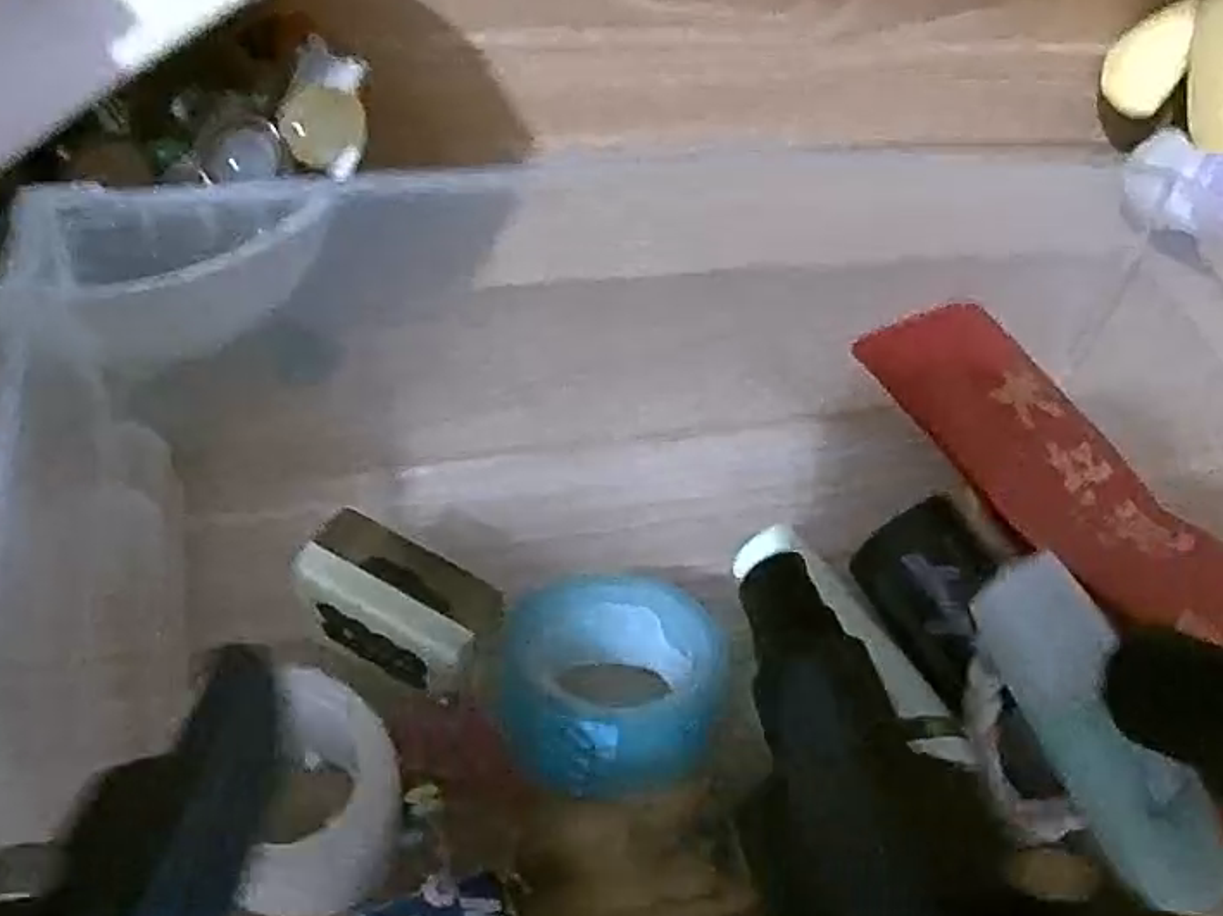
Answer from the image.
1. Tell me how wide the blue tape roll near <592, 749> is.
1.5 in
2. What depth does the camera see the white tape roll near <314, 875> at?
5.7 in
